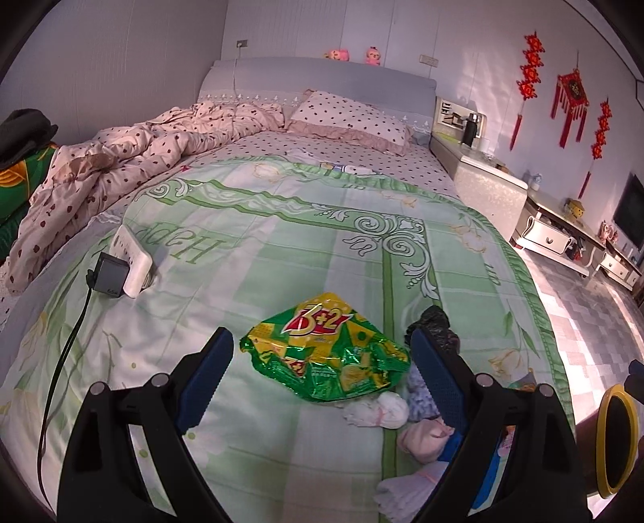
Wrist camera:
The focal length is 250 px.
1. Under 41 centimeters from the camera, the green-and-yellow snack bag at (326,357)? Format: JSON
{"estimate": true}
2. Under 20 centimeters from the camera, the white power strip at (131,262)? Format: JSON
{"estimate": false}
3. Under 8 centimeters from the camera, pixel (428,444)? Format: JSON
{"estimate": false}
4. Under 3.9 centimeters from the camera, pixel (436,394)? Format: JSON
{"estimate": false}
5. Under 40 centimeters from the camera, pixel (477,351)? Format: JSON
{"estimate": true}
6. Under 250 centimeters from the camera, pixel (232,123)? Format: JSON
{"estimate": true}
